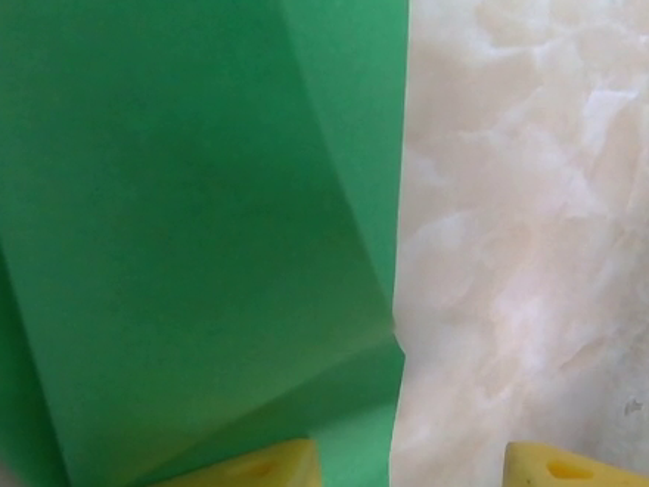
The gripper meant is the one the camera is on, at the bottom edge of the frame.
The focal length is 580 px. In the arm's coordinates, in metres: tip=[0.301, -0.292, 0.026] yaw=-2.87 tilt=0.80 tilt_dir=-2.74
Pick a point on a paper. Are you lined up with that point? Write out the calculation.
Paper: pixel (177, 77)
Spot straight below the gripper: (369, 438)
Error right in the image ≈ -0.026 m
Error up in the image ≈ 0.061 m
Image right, in the arm's axes = (cos(yaw), sin(yaw)) = (cos(-2.87), sin(-2.87)) = (-0.963, -0.268)
Image up, in the arm's axes = (-sin(yaw), cos(yaw)) = (0.268, -0.963)
Move = error right × image right + error up × image up = -0.026 × (-0.963, -0.268) + 0.061 × (0.268, -0.963) = (0.041, -0.052) m
Goal = tip + move = (0.301, -0.292) + (0.041, -0.052) = (0.342, -0.344) m
Length of the move = √(0.041² + (-0.052)²) = 0.066 m
Lined up (within 0.02 m)? 0.066 ≥ 0.02, so no
